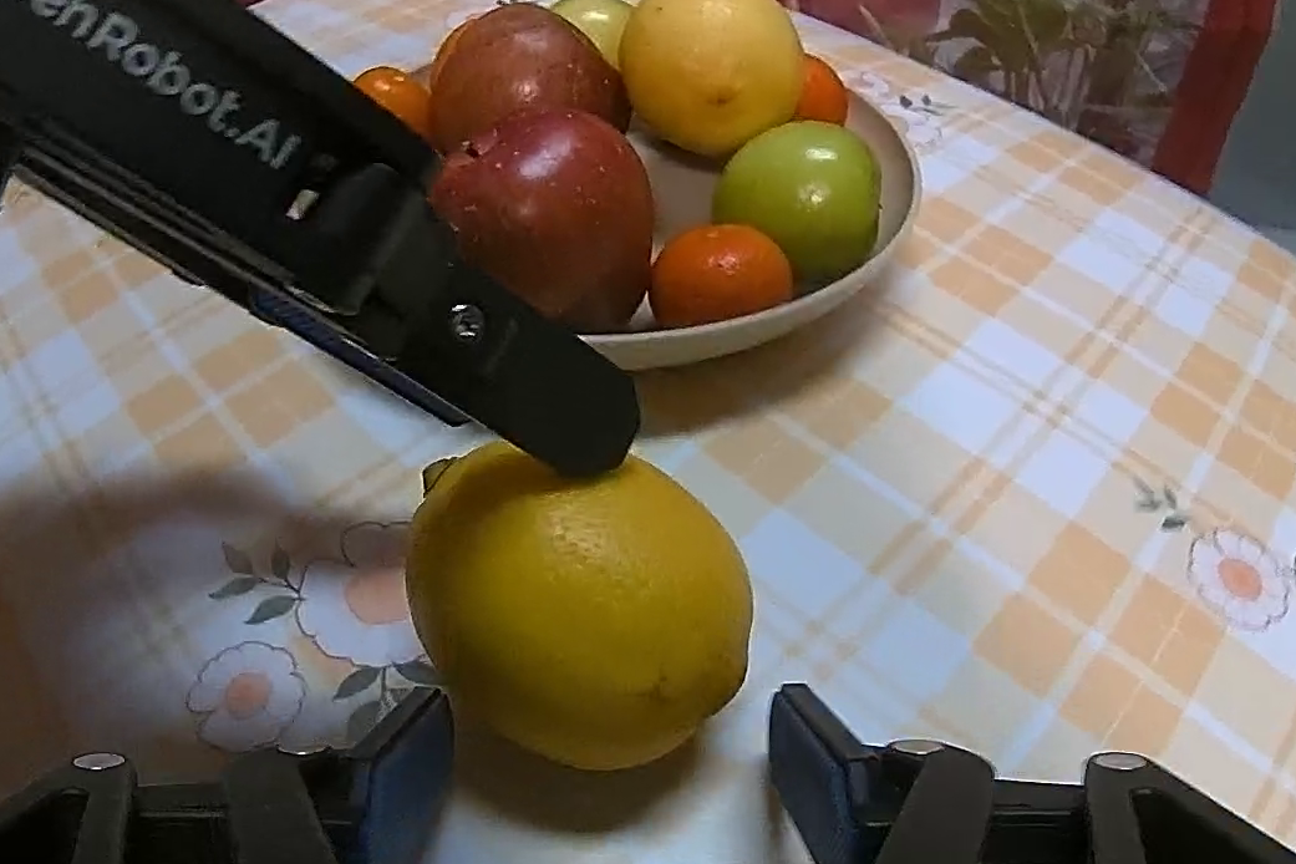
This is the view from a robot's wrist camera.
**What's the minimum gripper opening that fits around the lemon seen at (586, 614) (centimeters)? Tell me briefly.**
Around 5.2 centimeters across.

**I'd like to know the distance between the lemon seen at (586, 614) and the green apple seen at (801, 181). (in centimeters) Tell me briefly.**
Estimated: 15.9 centimeters.

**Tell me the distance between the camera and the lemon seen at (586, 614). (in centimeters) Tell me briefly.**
Estimated at 12.3 centimeters.

